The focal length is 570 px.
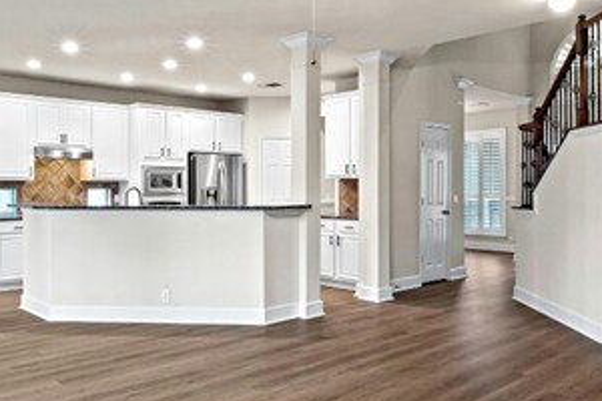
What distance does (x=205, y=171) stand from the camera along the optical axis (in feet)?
25.1

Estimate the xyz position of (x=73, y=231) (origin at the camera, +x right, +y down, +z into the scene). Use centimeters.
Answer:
(-216, 29, 519)

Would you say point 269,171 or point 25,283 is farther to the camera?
point 269,171

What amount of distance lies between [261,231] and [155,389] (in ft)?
6.56

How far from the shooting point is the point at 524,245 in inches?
253

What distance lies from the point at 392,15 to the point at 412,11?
7.0 inches

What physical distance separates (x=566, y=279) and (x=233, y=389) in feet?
11.0

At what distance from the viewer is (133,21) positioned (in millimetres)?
4886

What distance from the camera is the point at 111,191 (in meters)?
7.96

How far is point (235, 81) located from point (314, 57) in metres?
2.35

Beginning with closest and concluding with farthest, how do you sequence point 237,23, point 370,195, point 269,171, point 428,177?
point 237,23 → point 370,195 → point 428,177 → point 269,171

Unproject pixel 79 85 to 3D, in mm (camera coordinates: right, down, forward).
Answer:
(-3121, -1618, 7688)

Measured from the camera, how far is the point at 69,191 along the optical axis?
755 cm

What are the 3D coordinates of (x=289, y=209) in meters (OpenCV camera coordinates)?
(-0.12, 0.08, 5.31)

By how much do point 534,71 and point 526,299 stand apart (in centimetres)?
517

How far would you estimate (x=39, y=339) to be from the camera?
14.8 feet

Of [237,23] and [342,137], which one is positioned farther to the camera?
[342,137]

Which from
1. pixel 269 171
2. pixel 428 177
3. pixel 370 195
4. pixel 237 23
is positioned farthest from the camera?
pixel 269 171

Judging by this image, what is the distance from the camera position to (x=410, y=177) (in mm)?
7044

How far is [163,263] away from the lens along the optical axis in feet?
17.0

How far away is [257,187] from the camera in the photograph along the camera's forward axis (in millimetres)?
9197

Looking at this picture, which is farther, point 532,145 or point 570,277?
point 532,145

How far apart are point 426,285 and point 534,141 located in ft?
7.14
